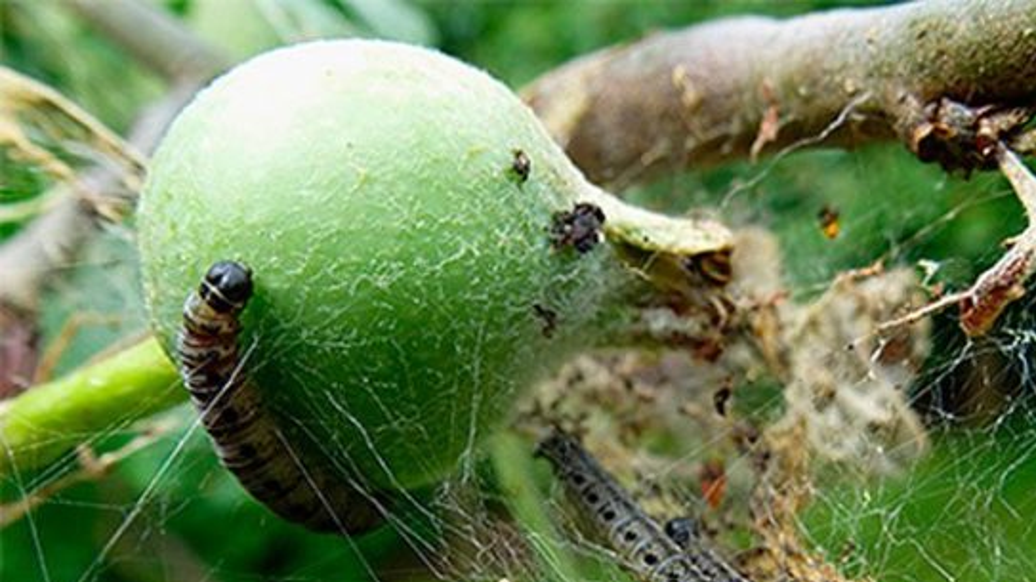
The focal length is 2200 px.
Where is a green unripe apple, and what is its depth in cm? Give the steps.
Pixel: (382, 247)
Opposite edges: (172, 124), (573, 350)
Apparent size = √((573 - 172)² + (350 - 124)²) = 460 px
True size ≈ 1.9 cm
Depth = focal length × true size / apparent size = 2200 × 1.9 / 460 = 9.1 cm
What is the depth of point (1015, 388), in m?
0.099
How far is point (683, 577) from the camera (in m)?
0.095
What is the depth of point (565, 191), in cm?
9.6
